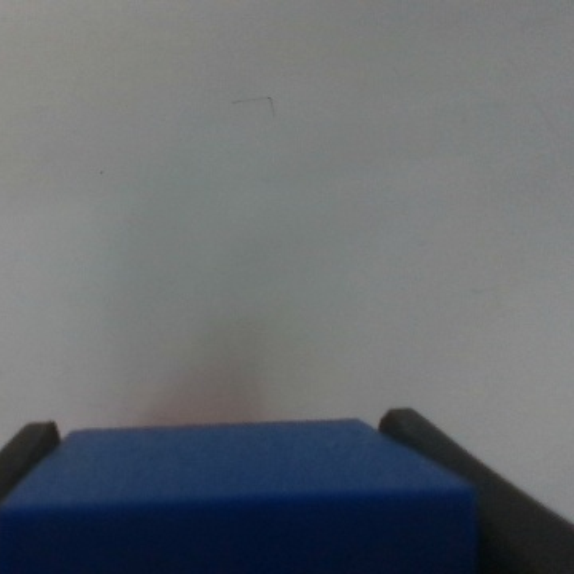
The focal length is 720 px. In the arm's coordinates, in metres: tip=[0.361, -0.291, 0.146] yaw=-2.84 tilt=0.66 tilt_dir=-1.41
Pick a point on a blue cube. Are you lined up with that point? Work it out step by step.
Blue cube: pixel (236, 495)
Spot straight below the gripper: (234, 464)
Error right in the picture ≈ -0.002 m
Error up in the picture ≈ -0.004 m
Picture right, in the arm's axes = (cos(yaw), sin(yaw)) = (cos(-2.84), sin(-2.84)) = (-0.955, -0.297)
Picture up, in the arm's axes = (-sin(yaw), cos(yaw)) = (0.297, -0.955)
Move = error right × picture right + error up × picture up = -0.002 × (-0.955, -0.297) + (-0.004) × (0.297, -0.955) = (0.001, 0.004) m
New position = tip + move = (0.361, -0.291) + (0.001, 0.004) = (0.362, -0.287) m
Length of the move = √(0.001² + 0.004²) = 0.004 m
Lined up (within 0.02 m)? 0.004 < 0.02, so yes
